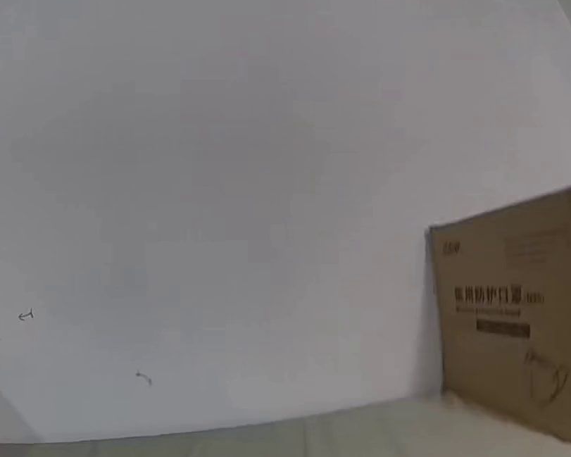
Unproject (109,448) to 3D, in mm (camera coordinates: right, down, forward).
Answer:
(-430, 574, 849)

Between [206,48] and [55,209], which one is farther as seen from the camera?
[206,48]

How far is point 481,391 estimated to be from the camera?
3.282 feet

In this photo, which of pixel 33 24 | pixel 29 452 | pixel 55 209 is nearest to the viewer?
pixel 29 452

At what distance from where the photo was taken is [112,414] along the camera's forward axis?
0.964 m

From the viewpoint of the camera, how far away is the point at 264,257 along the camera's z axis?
114.2 centimetres

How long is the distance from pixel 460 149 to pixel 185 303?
1.072m

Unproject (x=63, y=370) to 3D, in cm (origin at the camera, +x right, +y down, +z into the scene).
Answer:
(-62.0, 40.1, 95.3)

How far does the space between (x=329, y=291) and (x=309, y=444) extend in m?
0.452

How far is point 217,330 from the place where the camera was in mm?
1076

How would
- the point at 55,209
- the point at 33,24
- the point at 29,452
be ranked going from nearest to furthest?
the point at 29,452 → the point at 55,209 → the point at 33,24

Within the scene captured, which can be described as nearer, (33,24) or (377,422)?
(377,422)

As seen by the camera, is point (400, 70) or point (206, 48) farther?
point (400, 70)

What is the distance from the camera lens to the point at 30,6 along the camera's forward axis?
113.9 cm

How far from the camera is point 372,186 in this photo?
1.258 meters

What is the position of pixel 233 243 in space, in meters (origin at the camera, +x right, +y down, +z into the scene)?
(-0.146, 0.043, 1.129)

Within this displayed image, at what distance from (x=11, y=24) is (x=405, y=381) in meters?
1.802

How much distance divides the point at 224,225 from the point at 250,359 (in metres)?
0.385

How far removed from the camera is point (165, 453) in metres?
0.814

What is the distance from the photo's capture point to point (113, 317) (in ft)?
3.331

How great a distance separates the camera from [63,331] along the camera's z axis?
974mm

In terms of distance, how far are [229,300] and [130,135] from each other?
56.8cm

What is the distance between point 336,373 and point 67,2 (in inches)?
60.31
